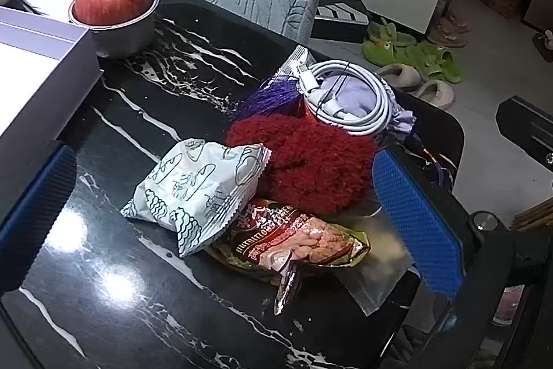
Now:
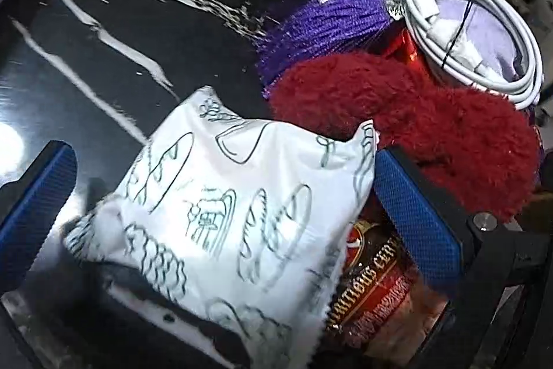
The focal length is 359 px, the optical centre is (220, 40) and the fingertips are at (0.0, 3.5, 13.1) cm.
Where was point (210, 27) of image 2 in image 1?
[206, 109]
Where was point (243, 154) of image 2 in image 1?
[196, 157]
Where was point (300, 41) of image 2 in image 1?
[250, 111]
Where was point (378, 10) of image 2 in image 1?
[293, 89]
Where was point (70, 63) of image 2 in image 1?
[127, 131]
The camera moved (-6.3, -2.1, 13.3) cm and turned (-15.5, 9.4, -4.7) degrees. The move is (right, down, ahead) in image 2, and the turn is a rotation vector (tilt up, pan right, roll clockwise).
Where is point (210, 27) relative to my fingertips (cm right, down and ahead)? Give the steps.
In image 1: (206, 109)
Lens distortion: small
Corrected for the turn = (206, 109) rotated by (15.5, -9.4, 4.7) degrees = (145, 7)
Parallax in x = 145 − 210 = -65 px
Pixels from centre = 145 − 220 = -75 px
Depth = (focal length × move right − pixels from centre × move ahead) ÷ parallax = (359 × (-6.3) − (-75) × 13.3) ÷ (-65) = (-2261.7 − (-997.5)) ÷ (-65) = -1264.2 ÷ (-65) = 19.4 cm
Right of the camera = (x − centre x) × depth ÷ focal length = (210 − 220) × 19.4 ÷ 359 = -0.5 cm
Down from the camera = (y − centre y) × depth ÷ focal length = (27 − 40) × 19.4 ÷ 359 = -0.7 cm
Offset = (right, down, depth) − fingertips = (-0.5, -0.7, 19.4) − (0.0, 3.5, 13.1) = (-0.5, -4.2, 6.3) cm
Is that point where the fingertips would close? no
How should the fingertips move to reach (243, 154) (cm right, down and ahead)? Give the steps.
In image 1: (196, 157)
Lens distortion: small
Corrected for the turn = (196, 157) rotated by (15.5, -9.4, 4.7) degrees = (133, 53)
Parallax in x = 133 − 243 = -110 px
Pixels from centre = 133 − 220 = -87 px
Depth = (focal length × move right − pixels from centre × move ahead) ÷ parallax = (359 × (-6.3) − (-87) × 13.3) ÷ (-110) = (-2261.7 − (-1157.1)) ÷ (-110) = -1104.6 ÷ (-110) = 10.0 cm
Right of the camera = (x − centre x) × depth ÷ focal length = (243 − 220) × 10.0 ÷ 359 = 0.6 cm
Down from the camera = (y − centre y) × depth ÷ focal length = (154 − 40) × 10.0 ÷ 359 = 3.2 cm
Offset = (right, down, depth) − fingertips = (0.6, 3.2, 10.0) − (0.0, 3.5, 13.1) = (0.6, -0.3, -3.1) cm
Is that point where the fingertips would close? maybe
